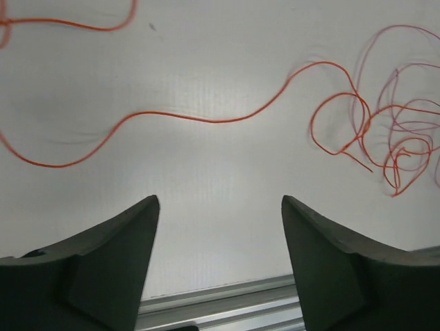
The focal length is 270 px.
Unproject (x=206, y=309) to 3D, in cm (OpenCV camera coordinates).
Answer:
(-1.7, 17.4, 32.7)

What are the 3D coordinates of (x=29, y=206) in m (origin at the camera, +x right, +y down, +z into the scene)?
(-0.164, 0.035, 0.233)

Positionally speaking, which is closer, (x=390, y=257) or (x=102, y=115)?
(x=390, y=257)

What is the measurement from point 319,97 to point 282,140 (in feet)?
0.201

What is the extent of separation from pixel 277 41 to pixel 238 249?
0.744 ft

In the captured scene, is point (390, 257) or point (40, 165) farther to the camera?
point (40, 165)

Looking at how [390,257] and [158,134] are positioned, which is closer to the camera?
[390,257]

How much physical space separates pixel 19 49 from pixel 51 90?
1.32 inches

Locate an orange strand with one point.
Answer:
(207, 120)

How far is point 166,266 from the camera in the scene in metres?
0.293

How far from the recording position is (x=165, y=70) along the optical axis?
9.37 inches

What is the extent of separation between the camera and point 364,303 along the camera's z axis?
0.063m

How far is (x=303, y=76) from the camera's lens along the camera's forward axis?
0.283m

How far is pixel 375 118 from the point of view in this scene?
33.0cm

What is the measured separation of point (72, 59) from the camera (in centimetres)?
21.4

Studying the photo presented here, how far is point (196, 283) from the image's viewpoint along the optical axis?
1.025ft

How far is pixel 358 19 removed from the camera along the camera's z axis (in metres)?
0.285

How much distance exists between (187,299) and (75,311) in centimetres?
27.4
